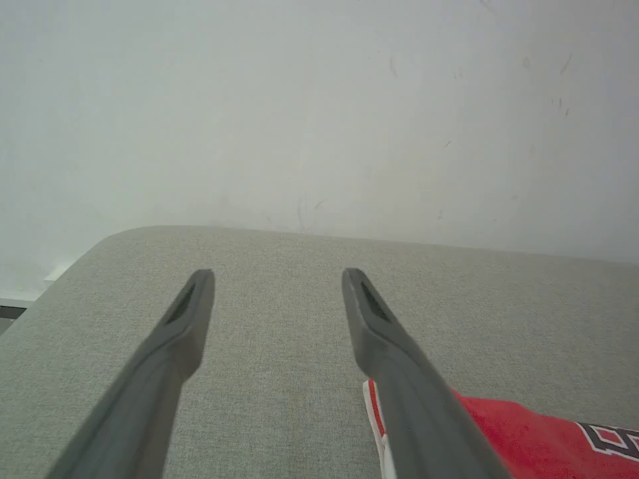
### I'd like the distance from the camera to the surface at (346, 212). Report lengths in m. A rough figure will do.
0.63 metres.

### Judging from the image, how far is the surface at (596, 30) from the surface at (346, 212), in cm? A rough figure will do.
47 centimetres.

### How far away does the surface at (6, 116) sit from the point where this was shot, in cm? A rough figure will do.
51 centimetres.

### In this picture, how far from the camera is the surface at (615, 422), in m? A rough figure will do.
0.25 metres.

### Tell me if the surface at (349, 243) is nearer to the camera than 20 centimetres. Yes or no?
No.

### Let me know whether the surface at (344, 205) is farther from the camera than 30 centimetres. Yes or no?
Yes.

